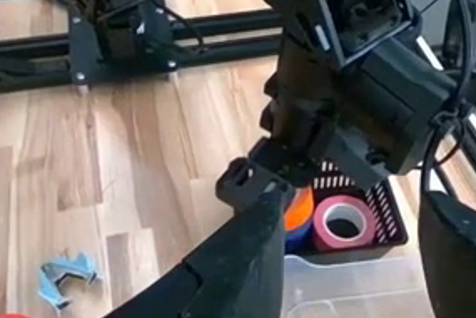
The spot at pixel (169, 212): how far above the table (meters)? 0.000
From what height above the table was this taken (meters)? 0.493
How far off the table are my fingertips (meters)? 0.401
